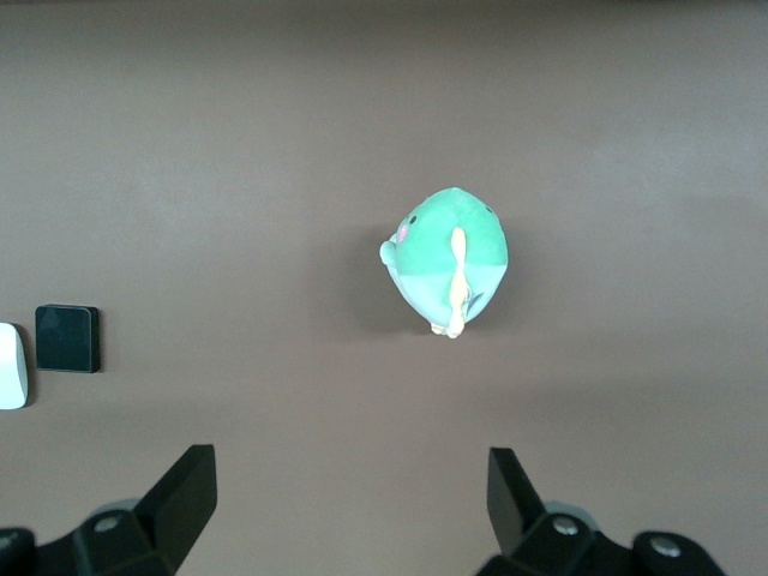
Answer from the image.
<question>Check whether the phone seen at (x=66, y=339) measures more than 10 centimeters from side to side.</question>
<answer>nope</answer>
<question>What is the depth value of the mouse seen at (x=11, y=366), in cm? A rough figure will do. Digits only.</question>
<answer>58</answer>
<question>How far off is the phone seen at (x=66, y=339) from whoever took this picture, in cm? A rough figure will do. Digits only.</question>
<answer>58</answer>
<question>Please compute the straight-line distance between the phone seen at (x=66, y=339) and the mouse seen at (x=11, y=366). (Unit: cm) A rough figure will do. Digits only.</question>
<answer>7</answer>
